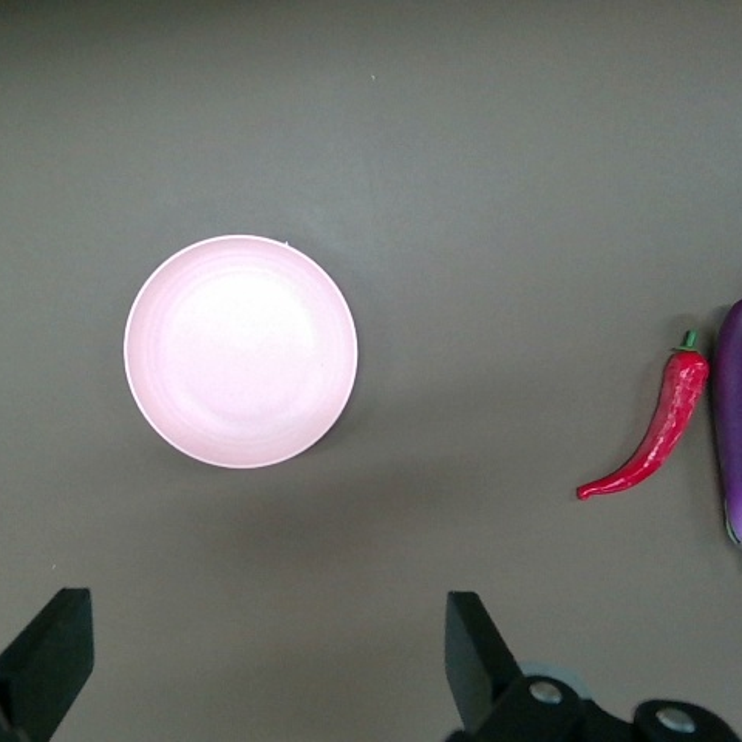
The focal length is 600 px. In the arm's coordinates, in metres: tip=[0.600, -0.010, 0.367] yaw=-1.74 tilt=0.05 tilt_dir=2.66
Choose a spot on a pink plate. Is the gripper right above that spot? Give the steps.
Pink plate: at (241, 351)
Going straight down, the gripper lands at: (304, 393)
Offset right in the image ≈ -0.053 m
Offset up in the image ≈ 0.037 m
Image right, in the arm's axes = (cos(yaw), sin(yaw)) = (cos(-1.74), sin(-1.74)) = (-0.168, -0.986)
Image up, in the arm's axes = (-sin(yaw), cos(yaw)) = (0.986, -0.168)
Move = offset right × image right + offset up × image up = -0.053 × (-0.168, -0.986) + 0.037 × (0.986, -0.168) = (0.045, 0.046) m
Target = tip + move = (0.600, -0.010) + (0.045, 0.046) = (0.645, 0.036) m
Length of the move = √(0.045² + 0.046²) = 0.064 m
Lined up (within 0.02 m)? 0.064 ≥ 0.02, so no
